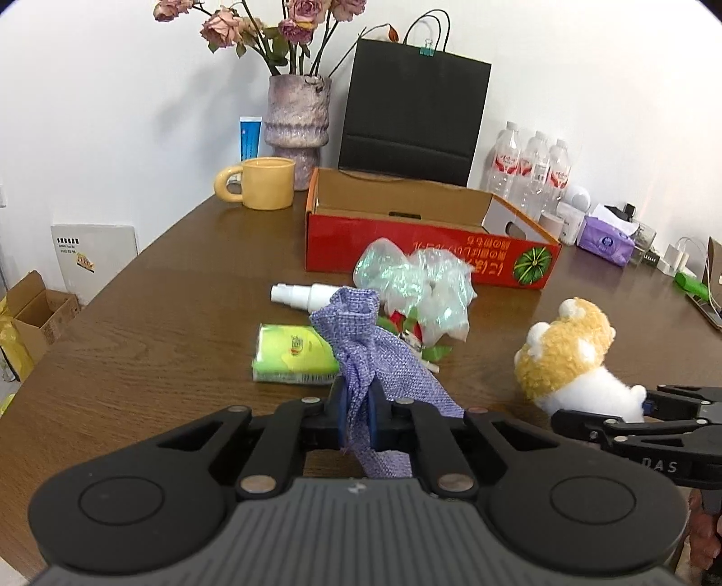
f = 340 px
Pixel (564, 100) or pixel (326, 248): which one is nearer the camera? Pixel (326, 248)
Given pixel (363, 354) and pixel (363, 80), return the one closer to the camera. Pixel (363, 354)
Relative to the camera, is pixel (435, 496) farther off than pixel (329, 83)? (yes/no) No
